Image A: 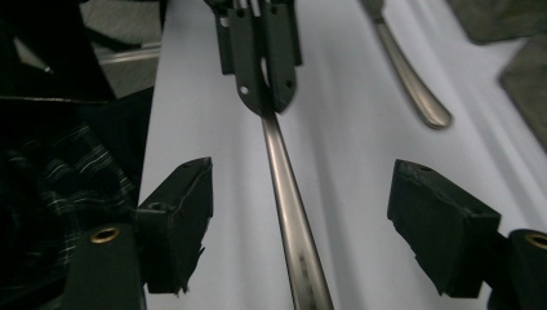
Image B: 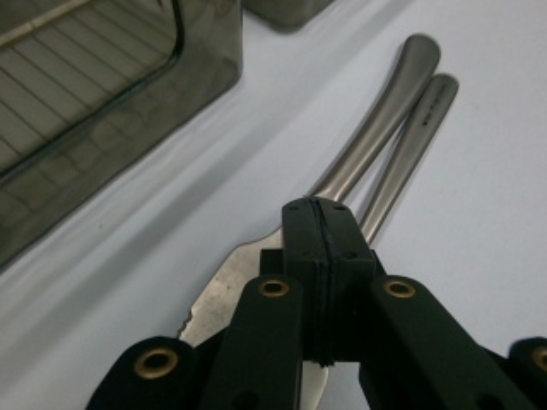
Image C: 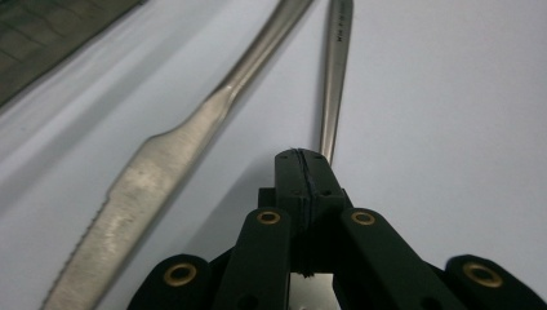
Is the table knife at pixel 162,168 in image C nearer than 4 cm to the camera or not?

No.

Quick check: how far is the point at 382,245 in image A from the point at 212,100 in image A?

15.6 cm.

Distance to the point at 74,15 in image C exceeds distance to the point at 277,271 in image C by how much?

6.1 cm.

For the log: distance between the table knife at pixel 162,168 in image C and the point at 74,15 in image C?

7.2 cm.

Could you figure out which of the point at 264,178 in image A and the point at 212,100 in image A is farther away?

The point at 212,100 in image A.

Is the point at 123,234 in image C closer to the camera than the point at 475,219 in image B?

Yes.

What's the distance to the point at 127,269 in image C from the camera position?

9.4 cm.

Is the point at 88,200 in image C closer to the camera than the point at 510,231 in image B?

Yes.

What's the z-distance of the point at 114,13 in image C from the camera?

12.8 cm.

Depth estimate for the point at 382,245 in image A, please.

15.7 cm.

